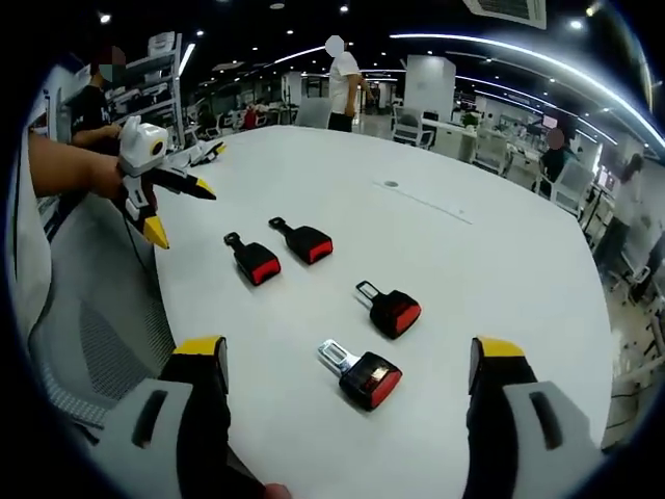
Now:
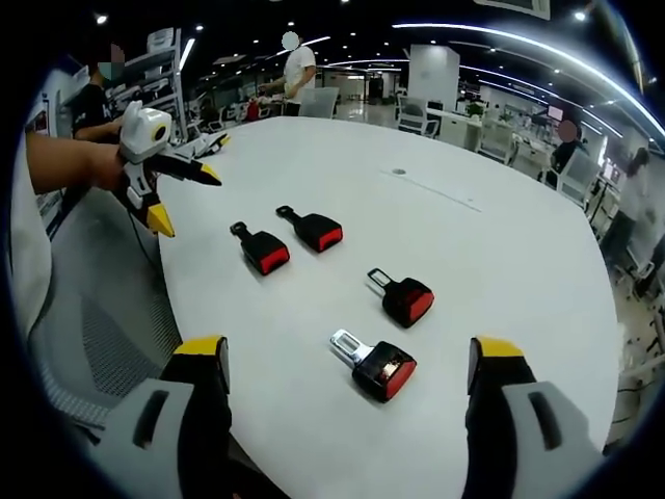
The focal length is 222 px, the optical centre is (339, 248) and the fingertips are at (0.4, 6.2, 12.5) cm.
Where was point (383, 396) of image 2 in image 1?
[369, 405]
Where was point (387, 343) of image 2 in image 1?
[373, 354]
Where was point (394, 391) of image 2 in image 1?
[379, 400]
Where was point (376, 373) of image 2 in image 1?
[361, 383]
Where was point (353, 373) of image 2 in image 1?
[340, 382]
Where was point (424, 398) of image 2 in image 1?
[410, 407]
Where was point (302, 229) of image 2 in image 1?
[294, 241]
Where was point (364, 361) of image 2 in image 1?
[350, 370]
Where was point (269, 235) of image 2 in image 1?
[261, 246]
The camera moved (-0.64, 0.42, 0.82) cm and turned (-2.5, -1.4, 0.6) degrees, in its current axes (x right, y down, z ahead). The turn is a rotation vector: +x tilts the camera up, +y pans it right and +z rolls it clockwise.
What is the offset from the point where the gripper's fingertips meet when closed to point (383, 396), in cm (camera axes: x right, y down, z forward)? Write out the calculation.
Match in image 1: (369, 405)
Lens distortion: too large to triangulate
Estimated depth: about 17.0 cm
Right of the camera: about 4.1 cm
Down from the camera: about 13.7 cm
From the fingertips = (right, down, depth) - fingertips = (4.1, 13.7, 17.0) - (0.4, 6.2, 12.5) = (3.7, 7.5, 4.5) cm
If I closed now, would that point be between the fingertips? no
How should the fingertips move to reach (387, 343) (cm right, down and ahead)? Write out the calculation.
Match in image 1: (373, 354)
Lens distortion: small
With the camera's turn undone = (373, 354) rotated by (2.5, 1.4, -0.6) degrees = (379, 342)
Shift in x = 379 - 387 = -8 px, too small to triangulate
Estimated depth: about 20.1 cm
Right of the camera: about 4.7 cm
Down from the camera: about 9.3 cm
From the fingertips = (right, down, depth) - fingertips = (4.7, 9.3, 20.1) - (0.4, 6.2, 12.5) = (4.3, 3.1, 7.6) cm
If I closed now, would that point be between the fingertips? no
